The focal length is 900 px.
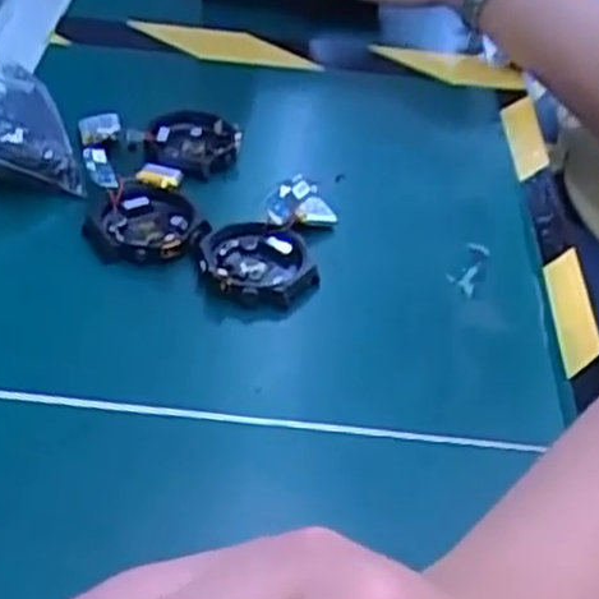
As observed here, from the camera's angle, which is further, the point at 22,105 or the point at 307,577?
the point at 22,105

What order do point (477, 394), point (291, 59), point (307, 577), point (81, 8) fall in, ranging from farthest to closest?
point (81, 8) → point (291, 59) → point (477, 394) → point (307, 577)

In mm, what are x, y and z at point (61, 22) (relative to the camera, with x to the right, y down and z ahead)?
(-151, -174, 583)

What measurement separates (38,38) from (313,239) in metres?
0.249

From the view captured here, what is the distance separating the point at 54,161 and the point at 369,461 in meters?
0.213

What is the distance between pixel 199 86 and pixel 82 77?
0.075m

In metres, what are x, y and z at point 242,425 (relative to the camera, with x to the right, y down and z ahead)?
(-0.023, 0.050, 0.351)

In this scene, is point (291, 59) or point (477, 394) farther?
point (291, 59)

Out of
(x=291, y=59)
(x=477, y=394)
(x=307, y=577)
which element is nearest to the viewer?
(x=307, y=577)

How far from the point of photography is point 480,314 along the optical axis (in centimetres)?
41.9

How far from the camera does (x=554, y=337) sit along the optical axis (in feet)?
1.341

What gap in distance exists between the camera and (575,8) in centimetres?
56.1

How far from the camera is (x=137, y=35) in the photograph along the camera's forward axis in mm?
578

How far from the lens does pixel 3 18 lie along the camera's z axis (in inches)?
22.15

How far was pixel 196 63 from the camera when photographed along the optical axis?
576 mm

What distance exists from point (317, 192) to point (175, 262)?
0.078 metres

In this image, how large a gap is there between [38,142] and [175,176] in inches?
2.66

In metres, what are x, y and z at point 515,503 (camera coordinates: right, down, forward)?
(0.063, 0.060, 0.260)

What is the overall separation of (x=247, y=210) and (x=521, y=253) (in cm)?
13.7

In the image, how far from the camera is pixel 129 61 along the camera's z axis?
1.877ft

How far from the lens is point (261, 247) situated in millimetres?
425

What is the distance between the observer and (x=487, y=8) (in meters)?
0.577
